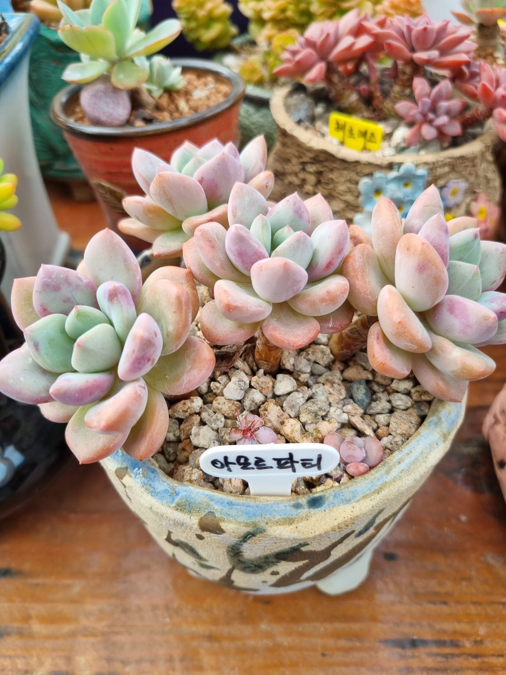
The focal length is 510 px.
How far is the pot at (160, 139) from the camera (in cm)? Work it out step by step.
Opposite edges: (81, 167), (243, 83)
True span: about 14.3 cm
Span in the image = sqrt((243 - 81)^2 + (167 - 83)^2) = 182 px
Distance from the camera = focal length * true span / span in the image = 510 * 14.3 / 182 = 40.1 cm
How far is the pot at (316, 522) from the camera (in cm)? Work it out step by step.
Opposite edges: (107, 477), (464, 417)
True span: about 16.3 cm
Span in the image = sqrt((464 - 107)^2 + (477 - 417)^2) = 362 px
Distance from the camera = focal length * true span / span in the image = 510 * 16.3 / 362 = 23.0 cm
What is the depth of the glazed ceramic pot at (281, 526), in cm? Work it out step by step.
Opposite edges: (102, 467), (465, 409)
True span: about 16.6 cm
Span in the image = sqrt((465 - 102)^2 + (467 - 409)^2) = 368 px
Distance from the camera = focal length * true span / span in the image = 510 * 16.6 / 368 = 23.0 cm
